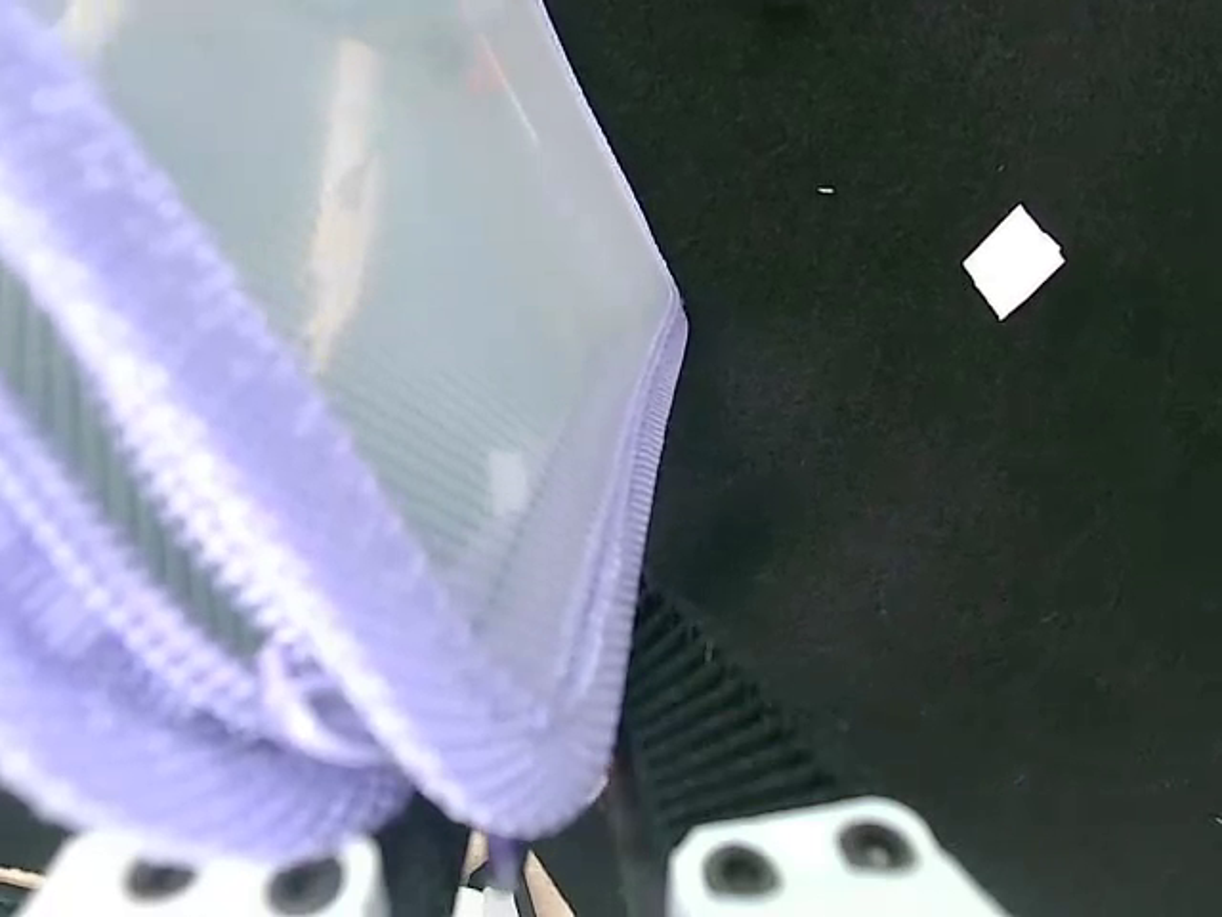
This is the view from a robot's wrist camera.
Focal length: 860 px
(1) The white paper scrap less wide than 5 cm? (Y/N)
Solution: Y
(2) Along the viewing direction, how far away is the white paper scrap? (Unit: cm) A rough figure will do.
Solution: approx. 25 cm
